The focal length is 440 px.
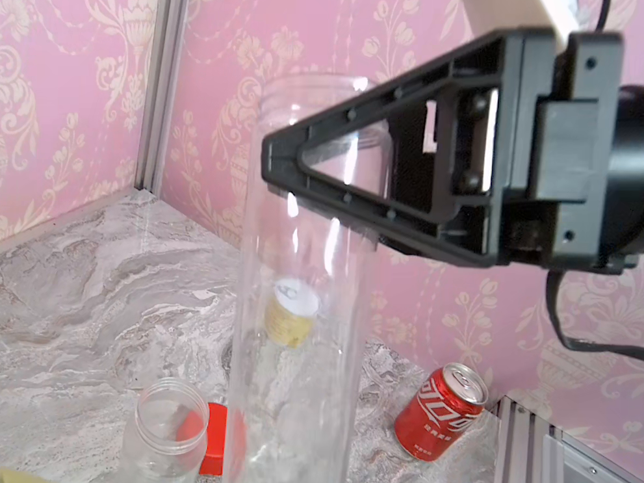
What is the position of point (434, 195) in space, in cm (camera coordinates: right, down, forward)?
(3.4, -1.3, 15.3)

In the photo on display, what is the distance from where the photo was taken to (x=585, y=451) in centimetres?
70.7

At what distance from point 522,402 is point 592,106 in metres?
0.685

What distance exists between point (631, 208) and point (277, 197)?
0.397ft

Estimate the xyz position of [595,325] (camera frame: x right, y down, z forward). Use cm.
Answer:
(35.5, 11.0, 65.6)

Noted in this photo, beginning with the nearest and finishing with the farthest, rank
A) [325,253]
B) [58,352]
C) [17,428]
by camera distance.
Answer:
[325,253] < [17,428] < [58,352]

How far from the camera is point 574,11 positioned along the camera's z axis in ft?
0.570

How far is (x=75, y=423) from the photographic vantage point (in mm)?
412

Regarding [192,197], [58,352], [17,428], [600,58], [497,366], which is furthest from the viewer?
[192,197]

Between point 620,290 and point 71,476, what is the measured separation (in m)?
0.682

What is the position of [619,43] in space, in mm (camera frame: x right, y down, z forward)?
(80, -50, 145)

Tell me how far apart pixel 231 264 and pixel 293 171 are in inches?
23.30

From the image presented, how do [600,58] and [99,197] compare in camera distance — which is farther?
[99,197]

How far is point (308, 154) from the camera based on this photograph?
160mm

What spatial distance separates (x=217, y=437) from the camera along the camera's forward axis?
43.8 centimetres

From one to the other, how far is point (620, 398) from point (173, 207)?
0.781 meters

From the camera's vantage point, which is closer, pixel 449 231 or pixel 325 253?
pixel 449 231

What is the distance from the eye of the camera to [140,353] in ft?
1.690

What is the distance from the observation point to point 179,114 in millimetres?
787

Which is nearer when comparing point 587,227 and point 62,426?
point 587,227

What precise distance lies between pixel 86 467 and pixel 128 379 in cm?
11.1

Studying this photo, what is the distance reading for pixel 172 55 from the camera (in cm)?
73.4

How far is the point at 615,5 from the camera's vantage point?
1.791 ft
